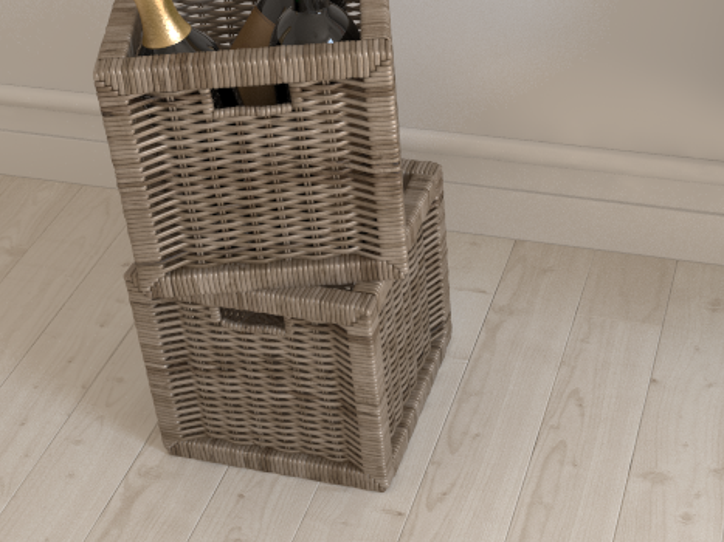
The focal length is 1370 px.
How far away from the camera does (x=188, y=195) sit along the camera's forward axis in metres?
1.36

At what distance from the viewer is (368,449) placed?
1.51 m

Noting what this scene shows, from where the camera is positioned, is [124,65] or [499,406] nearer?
[124,65]

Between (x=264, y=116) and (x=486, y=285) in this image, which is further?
(x=486, y=285)

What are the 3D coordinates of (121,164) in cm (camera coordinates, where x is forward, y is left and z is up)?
(132, 23, 10)

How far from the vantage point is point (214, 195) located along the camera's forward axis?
137cm

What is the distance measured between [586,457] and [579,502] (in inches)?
2.7

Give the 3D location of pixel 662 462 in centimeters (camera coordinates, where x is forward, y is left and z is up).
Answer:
(154, -34, -22)

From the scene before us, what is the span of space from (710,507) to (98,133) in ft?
3.44

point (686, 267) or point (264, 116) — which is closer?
point (264, 116)

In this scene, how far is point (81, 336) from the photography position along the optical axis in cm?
181

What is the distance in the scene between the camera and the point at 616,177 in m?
1.78

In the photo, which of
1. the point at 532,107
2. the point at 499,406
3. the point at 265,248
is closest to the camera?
the point at 265,248

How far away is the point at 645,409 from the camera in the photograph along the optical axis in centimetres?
161

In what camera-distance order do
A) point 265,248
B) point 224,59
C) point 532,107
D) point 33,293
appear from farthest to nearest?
point 33,293
point 532,107
point 265,248
point 224,59

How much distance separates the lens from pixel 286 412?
1.53 meters

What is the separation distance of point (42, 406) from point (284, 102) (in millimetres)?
596

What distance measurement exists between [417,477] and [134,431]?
352 millimetres

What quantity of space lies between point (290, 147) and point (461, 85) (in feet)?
1.69

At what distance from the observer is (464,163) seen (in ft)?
6.07

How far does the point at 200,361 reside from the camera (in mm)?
1524

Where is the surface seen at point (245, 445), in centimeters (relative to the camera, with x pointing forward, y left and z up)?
(158, 13, -20)

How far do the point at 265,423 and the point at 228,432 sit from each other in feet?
0.19
